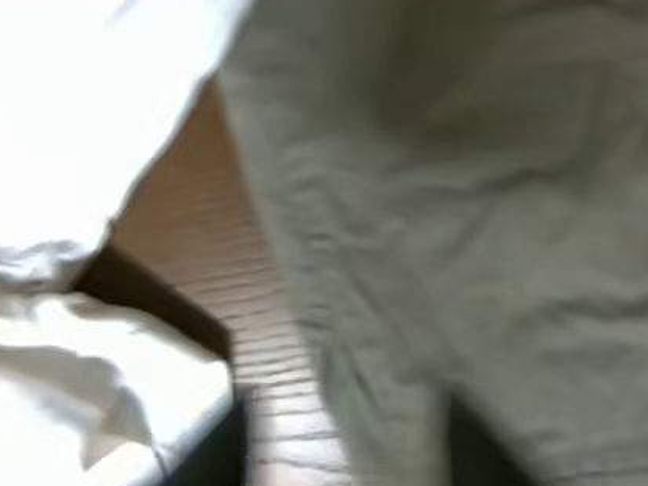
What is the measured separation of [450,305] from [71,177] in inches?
5.82

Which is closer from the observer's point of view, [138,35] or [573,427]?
[138,35]

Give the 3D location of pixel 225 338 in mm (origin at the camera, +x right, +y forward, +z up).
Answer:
(-38, 200, -37)

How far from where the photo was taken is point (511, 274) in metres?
0.19

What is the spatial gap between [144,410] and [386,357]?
0.324 feet

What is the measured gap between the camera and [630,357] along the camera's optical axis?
0.19 metres

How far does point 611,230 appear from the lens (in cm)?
18.0

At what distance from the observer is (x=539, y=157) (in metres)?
0.18

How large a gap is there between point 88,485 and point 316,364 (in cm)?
11.0

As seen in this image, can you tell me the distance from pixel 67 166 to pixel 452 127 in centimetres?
13.9

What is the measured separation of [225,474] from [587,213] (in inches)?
6.43

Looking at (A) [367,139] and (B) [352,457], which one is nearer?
(A) [367,139]

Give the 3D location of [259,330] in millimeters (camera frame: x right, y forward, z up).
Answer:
(-25, 199, -34)

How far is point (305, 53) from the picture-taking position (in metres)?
0.18

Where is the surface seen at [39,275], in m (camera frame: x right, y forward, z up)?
(-0.107, 0.196, -0.012)

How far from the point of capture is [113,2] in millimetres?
171

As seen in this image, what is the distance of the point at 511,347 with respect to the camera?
0.19 meters

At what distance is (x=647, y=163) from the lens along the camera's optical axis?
17.5 cm

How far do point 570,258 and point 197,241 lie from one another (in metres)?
0.14

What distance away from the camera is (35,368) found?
197mm
